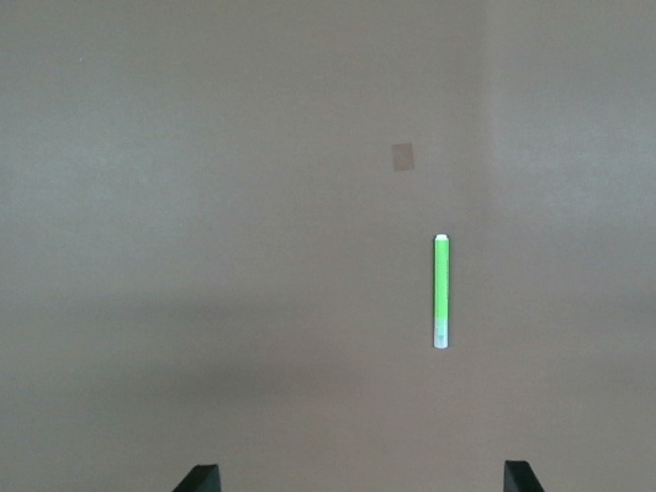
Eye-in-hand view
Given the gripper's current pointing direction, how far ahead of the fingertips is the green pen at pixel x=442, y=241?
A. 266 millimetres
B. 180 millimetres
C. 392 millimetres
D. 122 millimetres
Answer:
C
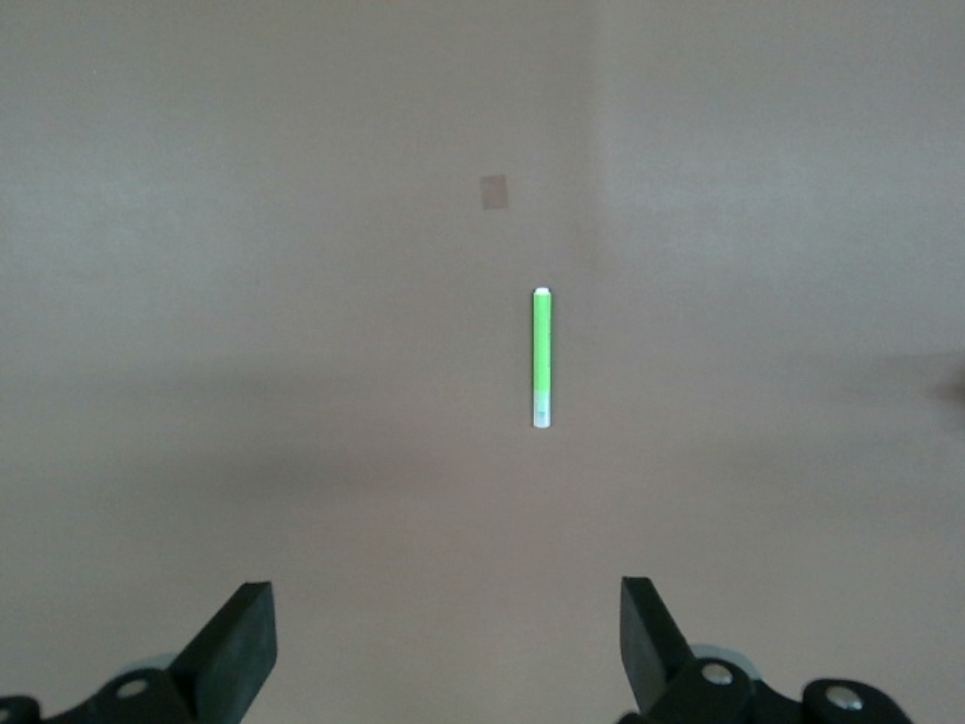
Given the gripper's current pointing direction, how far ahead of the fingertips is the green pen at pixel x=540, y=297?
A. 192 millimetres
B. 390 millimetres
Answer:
B
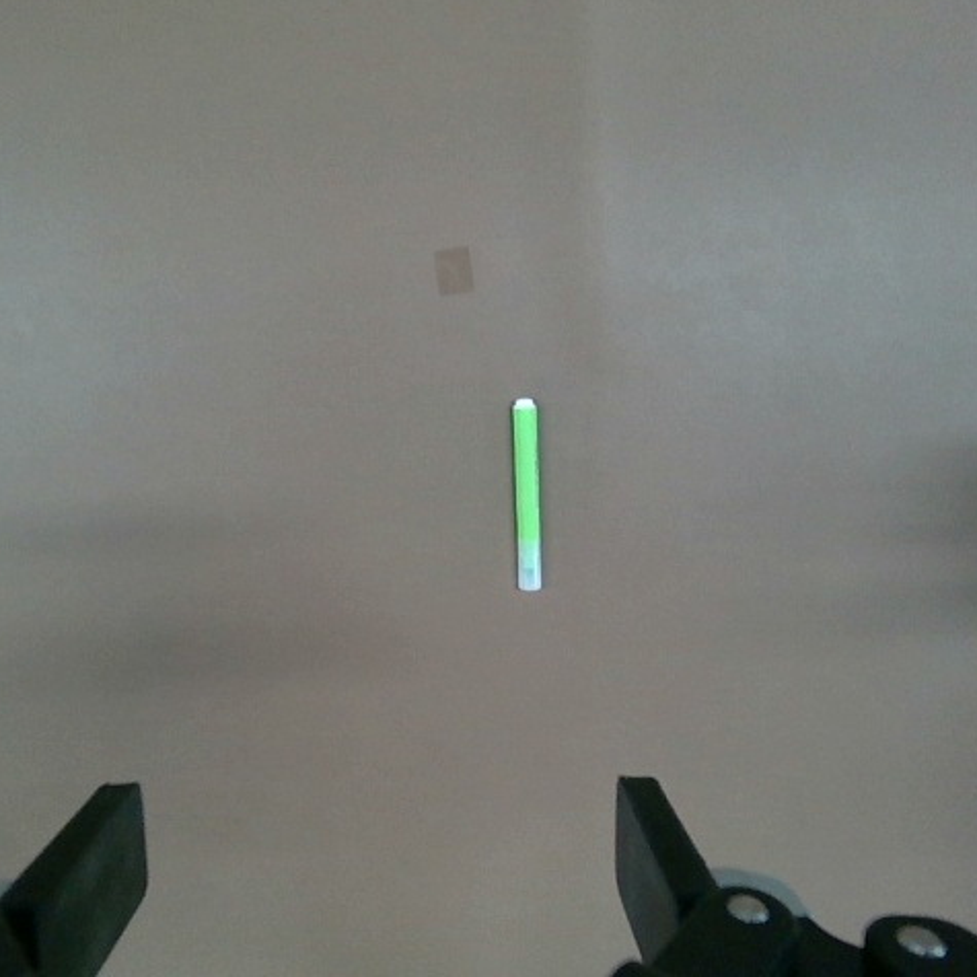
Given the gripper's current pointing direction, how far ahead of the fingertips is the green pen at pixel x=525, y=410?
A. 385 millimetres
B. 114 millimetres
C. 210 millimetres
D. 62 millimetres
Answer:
A
